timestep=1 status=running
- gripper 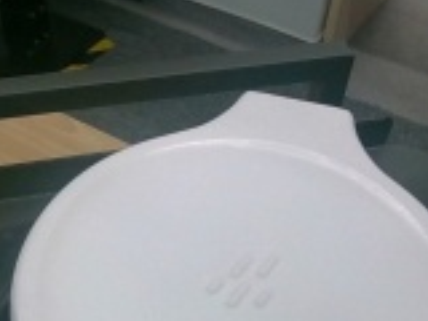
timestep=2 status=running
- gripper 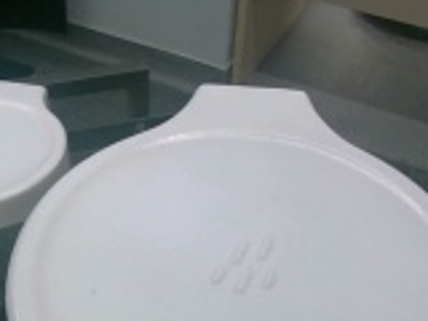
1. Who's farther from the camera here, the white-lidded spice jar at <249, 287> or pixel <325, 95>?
pixel <325, 95>
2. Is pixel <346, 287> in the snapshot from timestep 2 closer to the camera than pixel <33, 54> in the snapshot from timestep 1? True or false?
true
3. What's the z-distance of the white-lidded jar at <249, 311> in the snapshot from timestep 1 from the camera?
0.074 m
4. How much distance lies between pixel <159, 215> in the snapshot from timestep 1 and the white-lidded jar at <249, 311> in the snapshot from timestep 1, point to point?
0.020 m
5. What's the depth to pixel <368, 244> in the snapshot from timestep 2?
0.080 m
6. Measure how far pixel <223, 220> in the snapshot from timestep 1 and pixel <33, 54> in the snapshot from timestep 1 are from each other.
1.538 m
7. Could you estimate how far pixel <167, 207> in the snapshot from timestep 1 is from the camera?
0.087 m
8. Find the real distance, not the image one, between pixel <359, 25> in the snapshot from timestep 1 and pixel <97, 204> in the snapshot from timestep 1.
1.859 m
